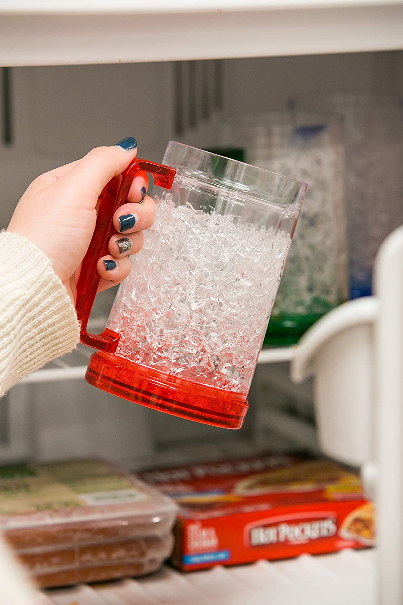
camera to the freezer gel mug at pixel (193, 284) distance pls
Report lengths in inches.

24.9 inches.

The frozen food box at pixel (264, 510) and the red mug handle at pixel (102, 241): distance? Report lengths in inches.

12.4 inches.

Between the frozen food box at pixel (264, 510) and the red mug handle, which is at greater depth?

The frozen food box.

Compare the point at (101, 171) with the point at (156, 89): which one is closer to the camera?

The point at (101, 171).

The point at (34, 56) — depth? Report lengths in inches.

26.6 inches.

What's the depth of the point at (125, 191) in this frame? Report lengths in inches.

25.5 inches.

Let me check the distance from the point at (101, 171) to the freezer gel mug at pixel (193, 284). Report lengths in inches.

3.4 inches.

